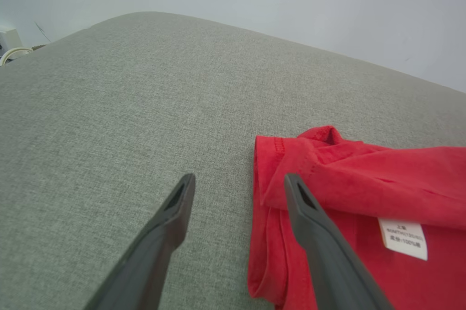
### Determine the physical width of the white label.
About 17 millimeters.

